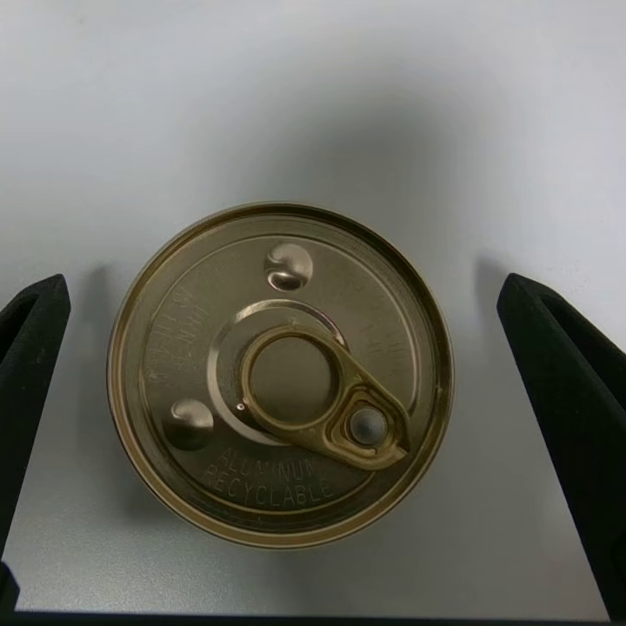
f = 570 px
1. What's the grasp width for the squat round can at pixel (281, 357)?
6.8 cm
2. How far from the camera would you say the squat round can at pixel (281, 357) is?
11.3 cm
